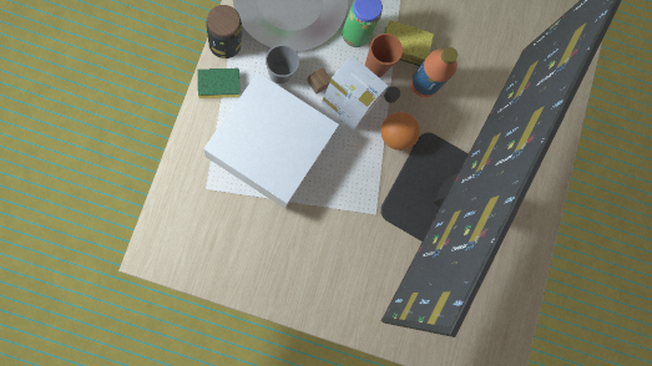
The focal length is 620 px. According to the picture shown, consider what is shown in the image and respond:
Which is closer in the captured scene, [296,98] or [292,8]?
[296,98]

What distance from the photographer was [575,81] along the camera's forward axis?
84.9cm

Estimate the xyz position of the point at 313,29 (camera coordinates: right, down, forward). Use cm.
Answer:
(-2.8, -34.0, 136.5)

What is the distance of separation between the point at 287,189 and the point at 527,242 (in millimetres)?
537

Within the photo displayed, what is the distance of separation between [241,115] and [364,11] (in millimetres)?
322

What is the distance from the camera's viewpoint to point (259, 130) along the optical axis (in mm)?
1239

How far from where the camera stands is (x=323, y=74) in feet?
4.329

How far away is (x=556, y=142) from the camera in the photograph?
4.611 ft

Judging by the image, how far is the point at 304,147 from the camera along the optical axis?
124.5cm

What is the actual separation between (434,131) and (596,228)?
118.9 cm

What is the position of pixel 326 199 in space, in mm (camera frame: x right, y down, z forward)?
(-1, 35, 1310)

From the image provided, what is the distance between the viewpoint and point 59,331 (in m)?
1.963

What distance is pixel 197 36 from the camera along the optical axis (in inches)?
86.56

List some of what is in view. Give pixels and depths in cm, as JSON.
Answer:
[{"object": "monitor", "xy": [490, 167], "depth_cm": 100.9}, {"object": "sponge", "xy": [412, 41], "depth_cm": 135.7}, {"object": "bottle", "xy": [434, 72], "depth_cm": 125.9}, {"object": "jar", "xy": [362, 20], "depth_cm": 124.9}]

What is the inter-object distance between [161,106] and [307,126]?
1.044 meters

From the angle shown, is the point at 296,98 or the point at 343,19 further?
the point at 343,19

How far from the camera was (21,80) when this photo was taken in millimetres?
2087
